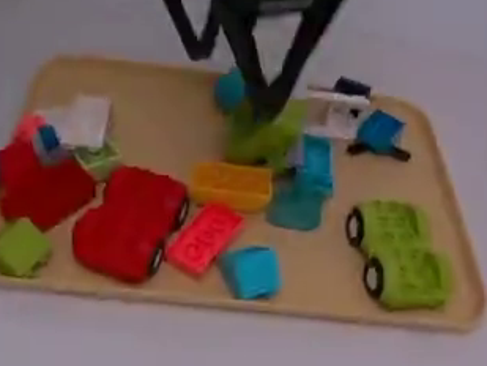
I'm curious, which is larger in real life, the car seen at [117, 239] or the bright-blue block seen at [251, 273]?
Answer:
the car
Horizontal direction for moving the car to the bright-blue block seen at [251, 273]? (left/right)
Answer:
right
